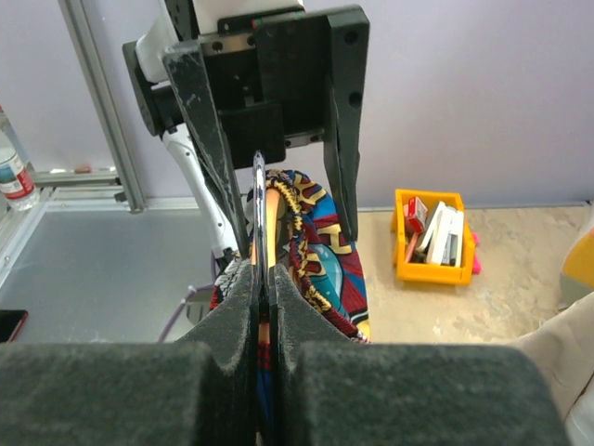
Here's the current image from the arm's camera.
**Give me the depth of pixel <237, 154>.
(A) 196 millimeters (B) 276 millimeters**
B

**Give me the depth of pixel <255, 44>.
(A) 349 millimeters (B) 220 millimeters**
B

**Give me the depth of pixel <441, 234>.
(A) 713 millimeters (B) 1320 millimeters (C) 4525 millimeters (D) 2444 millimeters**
A

